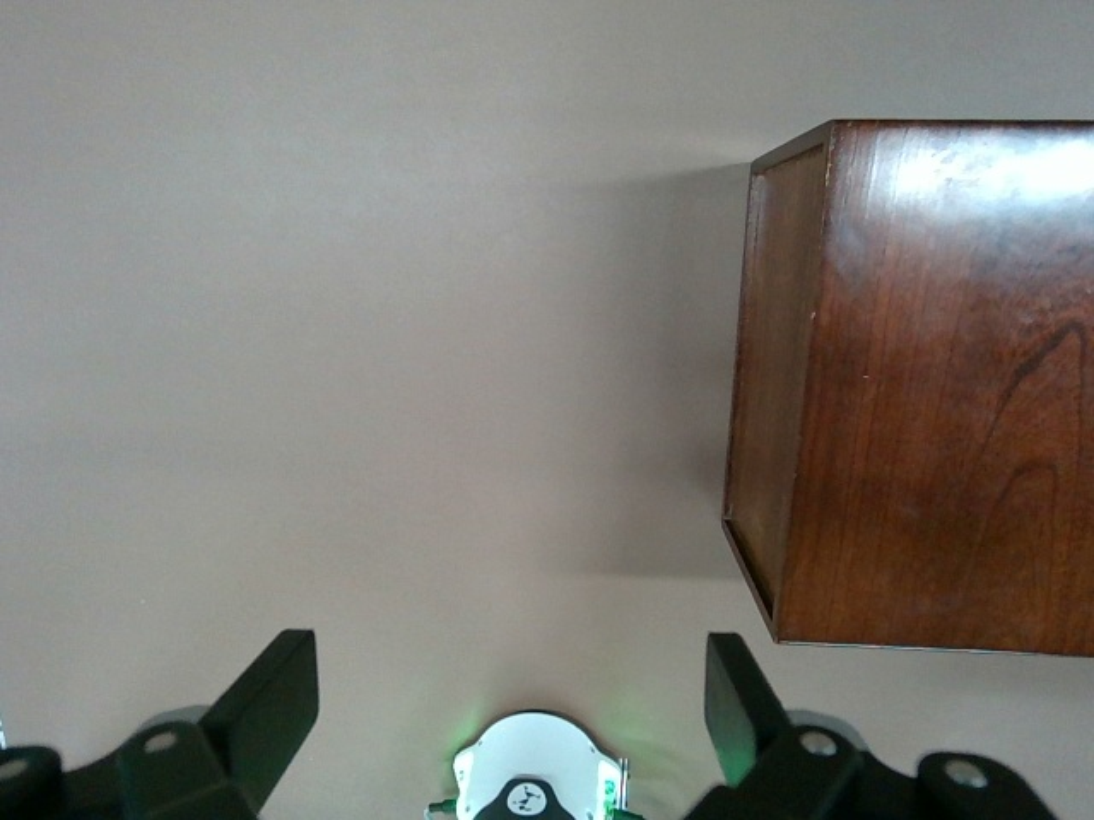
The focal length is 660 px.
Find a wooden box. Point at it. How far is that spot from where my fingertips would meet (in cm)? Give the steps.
Where the fingertips would meet: at (510, 667), depth ≈ 16.4 cm
Wooden box: at (910, 470), depth ≈ 42.7 cm
Forward = object depth - fingertip depth = 42.7 - 16.4 = 26.3 cm
Right of the fingertips ≈ 24.2 cm
Down from the fingertips ≈ -2.8 cm
Total distance = sqrt(forward^2 + right^2 + down^2) = sqrt(26.3^2 + 24.2^2 + (-2.8)^2) = 35.8 cm
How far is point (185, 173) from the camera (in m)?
0.613
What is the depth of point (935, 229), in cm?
39.0
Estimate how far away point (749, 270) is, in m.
0.587
